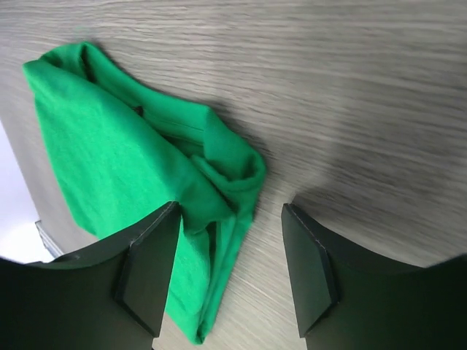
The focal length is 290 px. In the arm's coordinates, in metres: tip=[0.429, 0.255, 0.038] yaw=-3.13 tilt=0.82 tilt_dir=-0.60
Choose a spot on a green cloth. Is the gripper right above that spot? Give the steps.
Green cloth: pixel (132, 149)
Going straight down, the gripper lands at: (239, 203)
Gap right in the picture ≈ -0.071 m
Gap up in the picture ≈ 0.019 m
Picture right, in the arm's axes = (cos(yaw), sin(yaw)) = (cos(-3.13), sin(-3.13)) = (-1.000, -0.012)
Picture up, in the arm's axes = (-sin(yaw), cos(yaw)) = (0.012, -1.000)
Move = gap right × picture right + gap up × picture up = -0.071 × (-1.000, -0.012) + 0.019 × (0.012, -1.000) = (0.071, -0.018) m
Target = tip + move = (0.429, 0.255) + (0.071, -0.018) = (0.500, 0.237) m
Distance to move = √(0.071² + (-0.018)²) = 0.073 m
Lined up (within 0.02 m)? 0.073 ≥ 0.02, so no
